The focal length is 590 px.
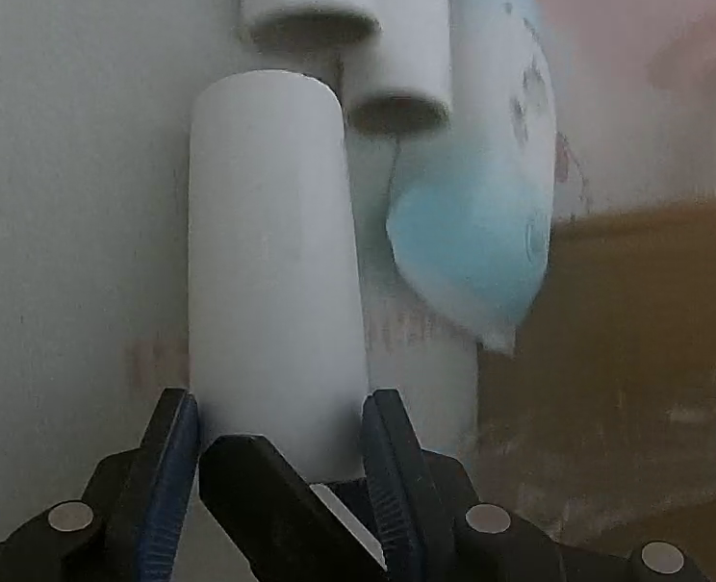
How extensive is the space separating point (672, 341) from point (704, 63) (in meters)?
0.42

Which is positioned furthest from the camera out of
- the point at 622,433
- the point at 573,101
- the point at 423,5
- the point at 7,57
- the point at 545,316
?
the point at 573,101

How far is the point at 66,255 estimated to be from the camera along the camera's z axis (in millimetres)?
132

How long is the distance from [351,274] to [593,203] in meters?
0.38

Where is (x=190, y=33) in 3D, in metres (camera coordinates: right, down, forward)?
(-0.050, -0.078, 0.162)

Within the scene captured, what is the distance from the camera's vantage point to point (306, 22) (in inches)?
7.25

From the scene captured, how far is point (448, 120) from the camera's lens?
212mm

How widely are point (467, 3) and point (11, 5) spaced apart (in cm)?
17.6

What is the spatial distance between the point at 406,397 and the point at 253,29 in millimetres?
152

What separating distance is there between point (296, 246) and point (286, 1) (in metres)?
0.08

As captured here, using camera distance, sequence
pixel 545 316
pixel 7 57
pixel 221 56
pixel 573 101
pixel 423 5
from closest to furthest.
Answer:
pixel 7 57, pixel 221 56, pixel 423 5, pixel 545 316, pixel 573 101

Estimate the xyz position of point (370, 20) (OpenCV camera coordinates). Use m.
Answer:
(0.005, -0.085, 0.174)

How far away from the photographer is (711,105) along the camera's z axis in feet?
1.61

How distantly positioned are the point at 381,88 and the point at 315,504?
0.440 feet

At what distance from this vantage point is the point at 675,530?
21.0 centimetres

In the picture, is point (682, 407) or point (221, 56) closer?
point (221, 56)

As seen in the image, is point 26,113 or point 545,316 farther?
point 545,316

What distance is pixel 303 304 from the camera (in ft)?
0.41

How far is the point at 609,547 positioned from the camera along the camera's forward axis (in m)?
0.23

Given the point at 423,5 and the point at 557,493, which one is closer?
the point at 423,5

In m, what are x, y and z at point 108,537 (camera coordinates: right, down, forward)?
(-0.035, 0.036, 0.074)

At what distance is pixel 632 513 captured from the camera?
0.22 m

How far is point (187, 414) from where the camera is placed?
0.369ft
